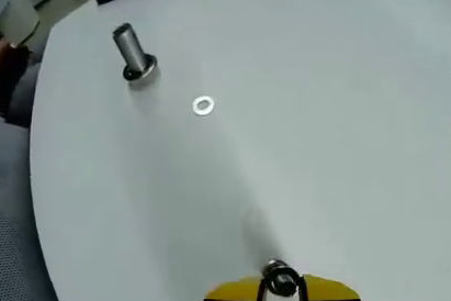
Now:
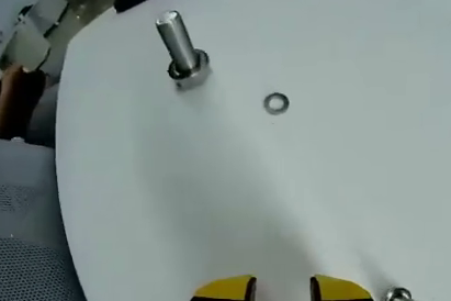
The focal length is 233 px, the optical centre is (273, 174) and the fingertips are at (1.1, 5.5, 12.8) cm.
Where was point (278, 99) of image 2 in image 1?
[205, 102]
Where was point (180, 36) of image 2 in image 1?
[132, 45]
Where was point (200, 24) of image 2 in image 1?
[159, 25]
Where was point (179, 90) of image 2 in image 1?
[130, 89]
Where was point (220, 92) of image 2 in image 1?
[162, 93]
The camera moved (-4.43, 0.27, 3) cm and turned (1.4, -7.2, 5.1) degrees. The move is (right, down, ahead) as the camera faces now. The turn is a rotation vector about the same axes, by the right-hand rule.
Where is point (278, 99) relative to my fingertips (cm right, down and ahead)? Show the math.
Match in image 1: (205, 102)
Lens distortion: too large to triangulate
Depth ≈ 17.2 cm
Right of the camera ≈ 0.4 cm
Down from the camera ≈ -5.8 cm
Offset = (right, down, depth) - fingertips = (0.4, -5.8, 17.2) - (1.1, 5.5, 12.8) = (-0.7, -11.3, 4.4) cm
If I closed now, would that point be between the fingertips? no
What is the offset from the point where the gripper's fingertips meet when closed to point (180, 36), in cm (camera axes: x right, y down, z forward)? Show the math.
Match in image 1: (132, 45)
Lens distortion: too large to triangulate
Depth ≈ 13.7 cm
Right of the camera ≈ -6.7 cm
Down from the camera ≈ -10.0 cm
Offset = (right, down, depth) - fingertips = (-6.7, -10.0, 13.7) - (1.1, 5.5, 12.8) = (-7.8, -15.5, 0.9) cm
If I closed now, would that point be between the fingertips? no
